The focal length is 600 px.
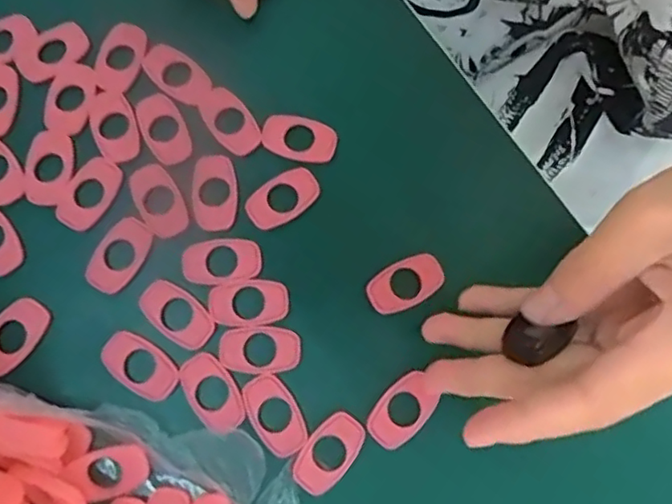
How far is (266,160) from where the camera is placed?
261 millimetres

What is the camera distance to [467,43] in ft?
1.29

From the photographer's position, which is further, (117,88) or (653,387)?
(117,88)

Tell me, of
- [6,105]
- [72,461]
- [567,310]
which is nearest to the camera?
[567,310]

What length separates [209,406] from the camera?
24.3 cm

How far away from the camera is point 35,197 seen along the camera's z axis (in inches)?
9.92

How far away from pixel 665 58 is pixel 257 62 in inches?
7.44

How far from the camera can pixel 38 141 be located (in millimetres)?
255

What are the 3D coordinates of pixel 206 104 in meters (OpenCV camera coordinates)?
(-0.058, -0.066, 0.263)

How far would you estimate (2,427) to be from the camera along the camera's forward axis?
0.22 meters

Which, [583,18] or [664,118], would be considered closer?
[664,118]

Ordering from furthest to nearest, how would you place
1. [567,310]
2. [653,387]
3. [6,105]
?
1. [6,105]
2. [567,310]
3. [653,387]

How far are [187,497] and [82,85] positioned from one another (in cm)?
18.1

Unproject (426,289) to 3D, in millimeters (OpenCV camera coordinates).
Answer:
(38, 15, 254)

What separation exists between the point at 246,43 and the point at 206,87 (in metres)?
0.04

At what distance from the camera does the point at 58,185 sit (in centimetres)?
25.3

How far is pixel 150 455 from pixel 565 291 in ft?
0.55

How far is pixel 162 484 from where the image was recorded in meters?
0.24

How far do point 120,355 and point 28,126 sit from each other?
0.362 ft

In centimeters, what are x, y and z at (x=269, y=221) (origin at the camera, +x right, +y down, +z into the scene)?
(-2.9, -1.3, 25.5)

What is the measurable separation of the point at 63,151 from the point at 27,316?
0.07m

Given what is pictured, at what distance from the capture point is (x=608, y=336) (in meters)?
0.21

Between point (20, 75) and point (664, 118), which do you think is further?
point (664, 118)
